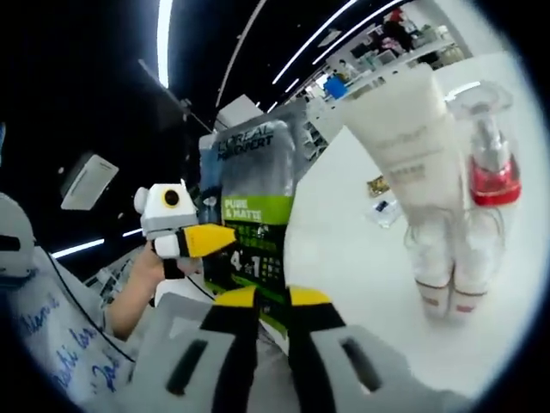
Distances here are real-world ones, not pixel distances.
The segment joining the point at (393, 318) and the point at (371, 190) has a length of 249 millimeters.
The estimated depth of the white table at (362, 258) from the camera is 224 millimeters.
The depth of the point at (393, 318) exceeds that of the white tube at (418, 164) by 60 millimeters.
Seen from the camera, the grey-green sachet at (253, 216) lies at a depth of 122 millimeters.
